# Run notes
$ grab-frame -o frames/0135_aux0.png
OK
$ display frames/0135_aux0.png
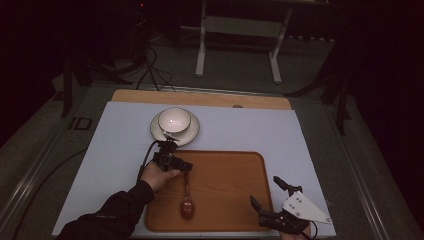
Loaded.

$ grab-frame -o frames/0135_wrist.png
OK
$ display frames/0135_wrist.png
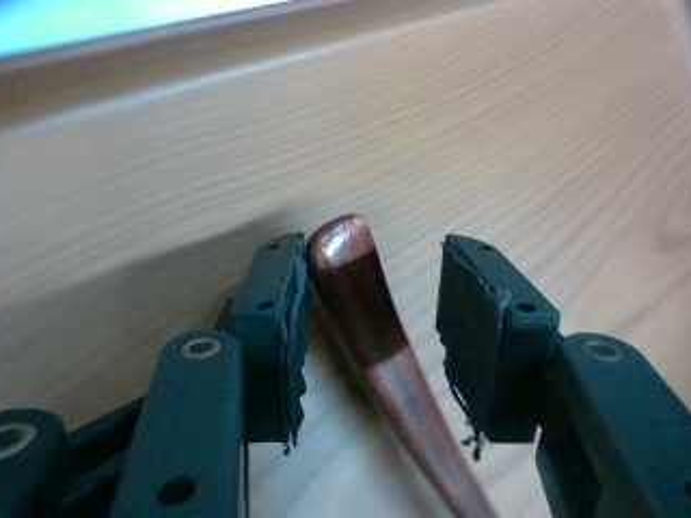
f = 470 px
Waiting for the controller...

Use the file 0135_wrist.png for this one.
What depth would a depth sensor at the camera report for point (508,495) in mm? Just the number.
140
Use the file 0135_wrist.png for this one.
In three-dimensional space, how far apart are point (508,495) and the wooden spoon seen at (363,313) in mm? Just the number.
88
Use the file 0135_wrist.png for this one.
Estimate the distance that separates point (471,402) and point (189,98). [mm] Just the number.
88
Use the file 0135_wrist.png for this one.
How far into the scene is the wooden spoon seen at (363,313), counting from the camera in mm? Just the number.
94
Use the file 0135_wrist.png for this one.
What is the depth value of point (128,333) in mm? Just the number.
93
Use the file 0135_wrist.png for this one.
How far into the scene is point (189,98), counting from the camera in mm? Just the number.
106
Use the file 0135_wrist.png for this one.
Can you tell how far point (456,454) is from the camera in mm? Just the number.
106
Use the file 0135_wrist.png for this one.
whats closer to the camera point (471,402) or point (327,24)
point (471,402)
